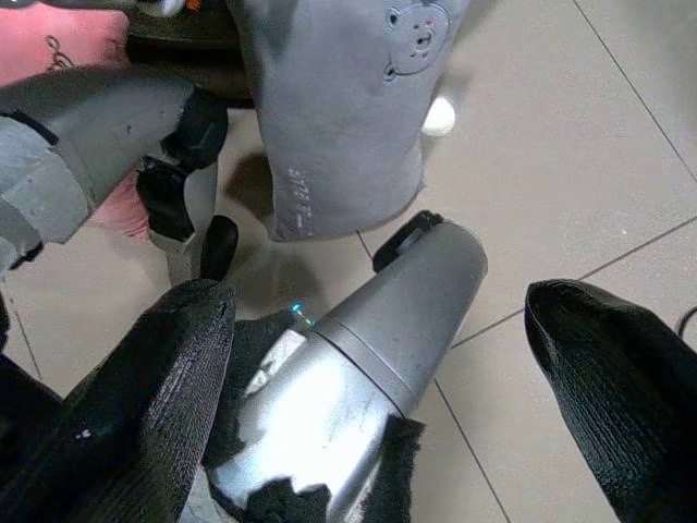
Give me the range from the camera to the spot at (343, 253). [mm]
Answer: ~716 mm
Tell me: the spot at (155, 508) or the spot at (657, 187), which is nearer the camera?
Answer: the spot at (155, 508)
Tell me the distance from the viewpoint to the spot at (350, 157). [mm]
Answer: ~524 mm
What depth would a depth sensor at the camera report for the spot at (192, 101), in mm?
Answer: ~422 mm
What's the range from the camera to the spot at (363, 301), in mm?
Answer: ~241 mm
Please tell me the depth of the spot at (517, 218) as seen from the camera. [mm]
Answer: ~731 mm
